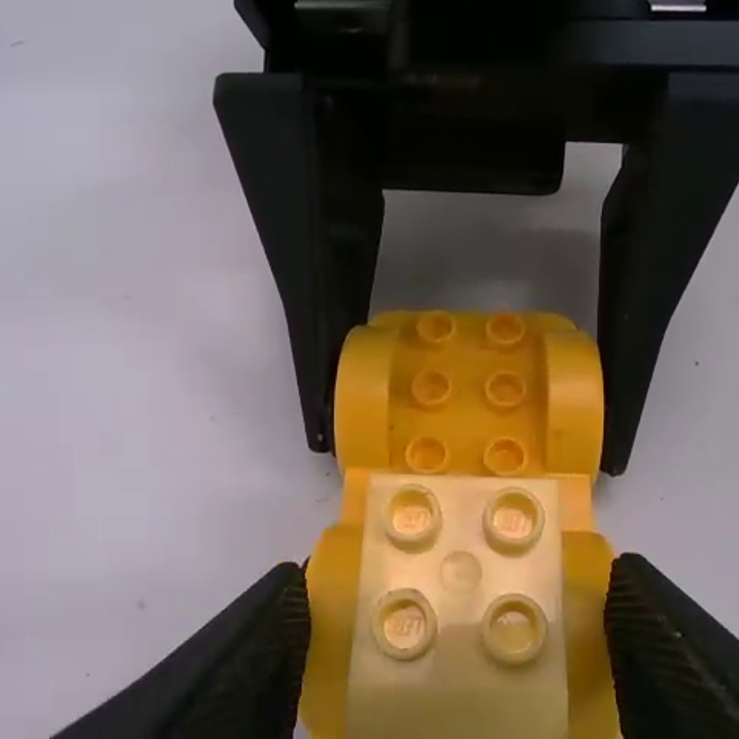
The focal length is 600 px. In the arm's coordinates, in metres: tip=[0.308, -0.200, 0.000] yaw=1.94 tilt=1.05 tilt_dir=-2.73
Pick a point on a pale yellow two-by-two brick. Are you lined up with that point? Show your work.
Pale yellow two-by-two brick: pixel (459, 648)
Spot straight below the gripper: (459, 593)
Gap right in the image ≈ 0.000 m
Gap up in the image ≈ -0.008 m
Image right, in the arm's axes = (cos(yaw), sin(yaw)) = (cos(1.94), sin(1.94)) = (-0.361, 0.933)
Image up, in the arm's axes = (-sin(yaw), cos(yaw)) = (-0.933, -0.361)
Move = gap right * image right + gap up * image up = 0.000 * (-0.361, 0.933) + (-0.008) * (-0.933, -0.361) = (0.007, 0.003) m
Goal = tip + move = (0.308, -0.200) + (0.007, 0.003) = (0.315, -0.197) m
Distance to move = sqrt(0.007^2 + 0.003^2) = 0.008 m
Lined up (within 0.02 m)? 0.008 < 0.02, so yes
